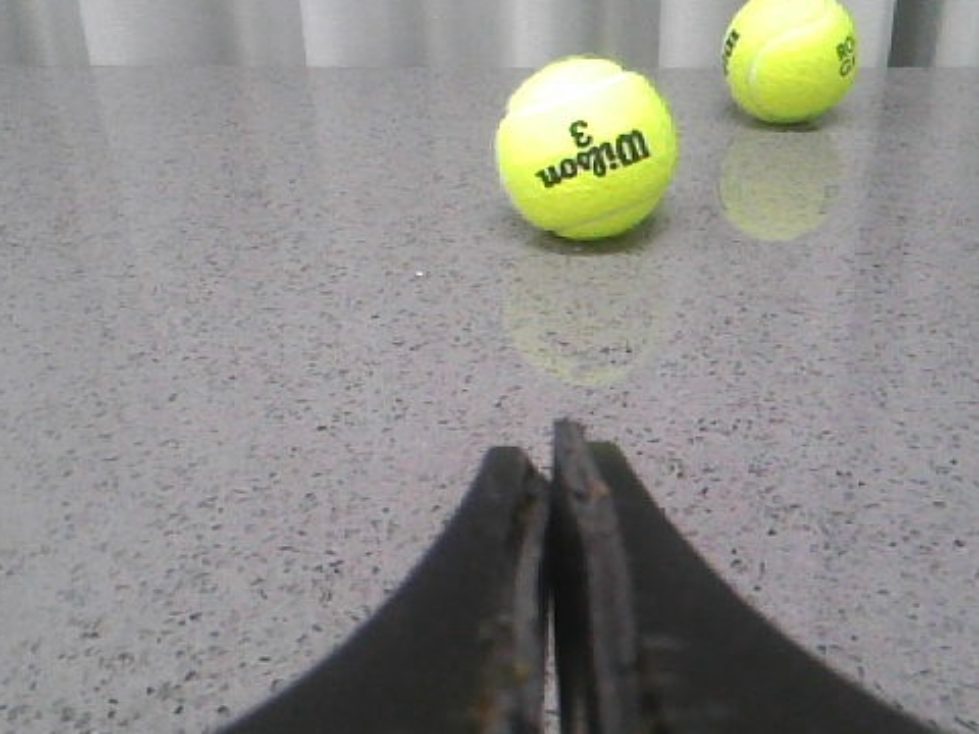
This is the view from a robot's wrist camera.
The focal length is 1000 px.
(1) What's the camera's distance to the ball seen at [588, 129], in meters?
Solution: From the viewpoint of this photo, the ball seen at [588, 129] is 0.349 meters away.
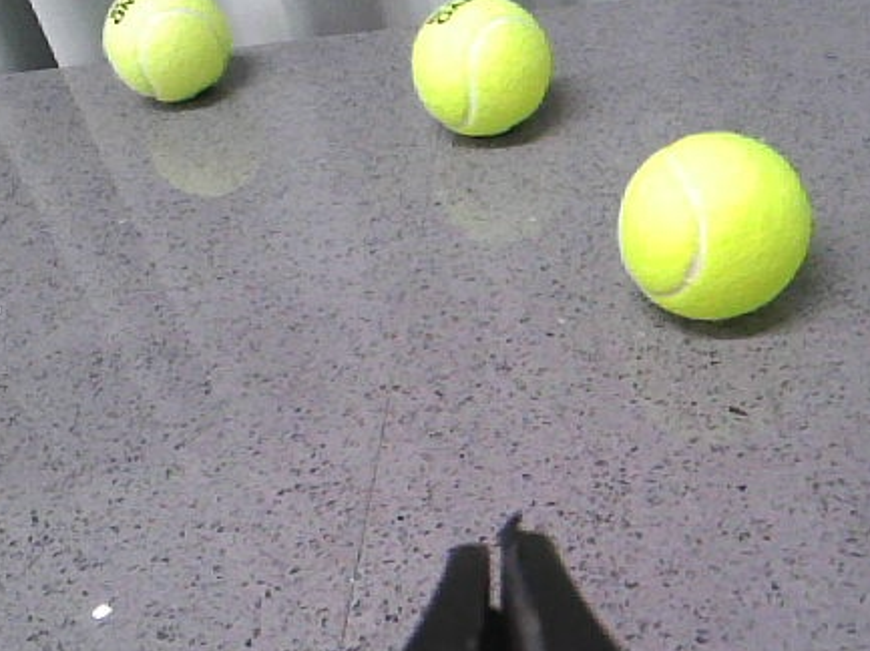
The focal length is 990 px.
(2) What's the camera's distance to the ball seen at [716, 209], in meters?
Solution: From the viewpoint of this photo, the ball seen at [716, 209] is 0.331 meters away.
